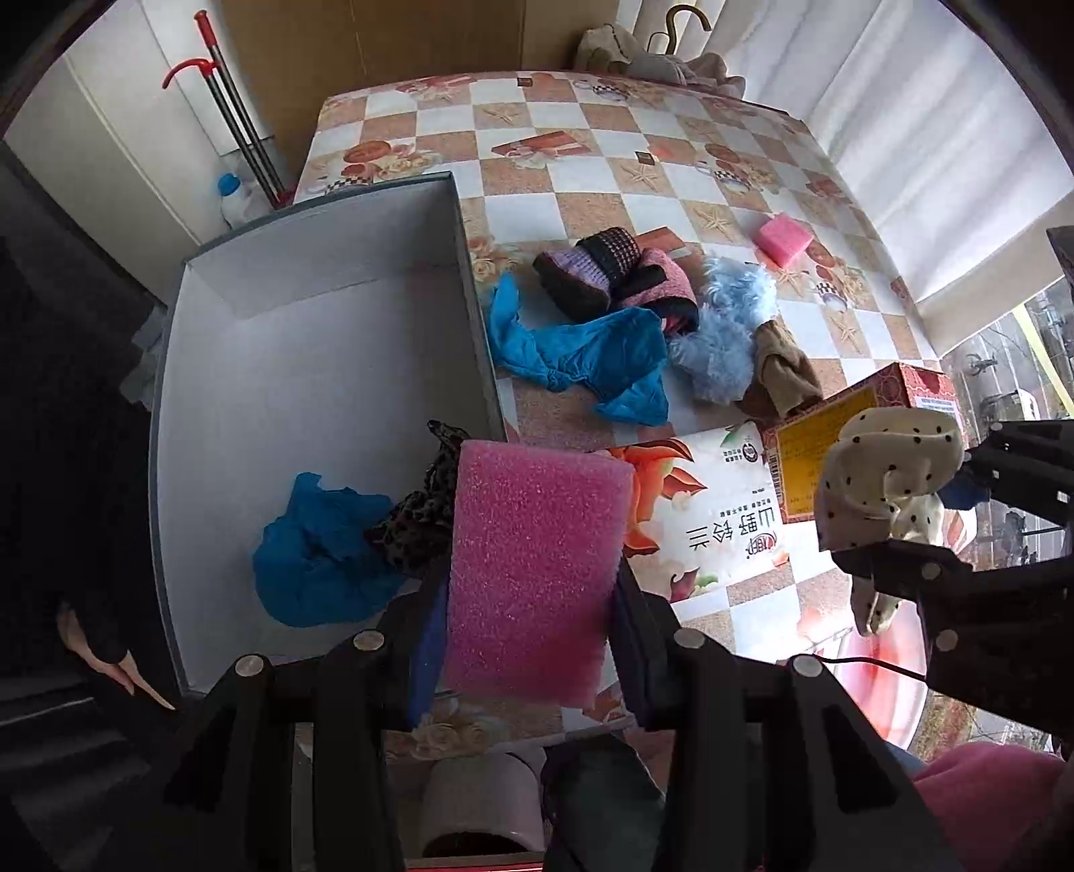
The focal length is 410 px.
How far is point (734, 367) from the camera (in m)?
0.264
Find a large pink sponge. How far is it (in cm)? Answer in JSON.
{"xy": [533, 571], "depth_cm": 9.9}
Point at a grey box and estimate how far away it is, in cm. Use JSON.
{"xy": [322, 349], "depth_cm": 28.0}
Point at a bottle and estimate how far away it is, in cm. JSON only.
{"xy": [235, 198], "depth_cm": 71.0}
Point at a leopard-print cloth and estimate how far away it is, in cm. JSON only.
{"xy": [420, 509], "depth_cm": 22.9}
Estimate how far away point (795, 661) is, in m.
0.064
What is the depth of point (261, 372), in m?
0.272
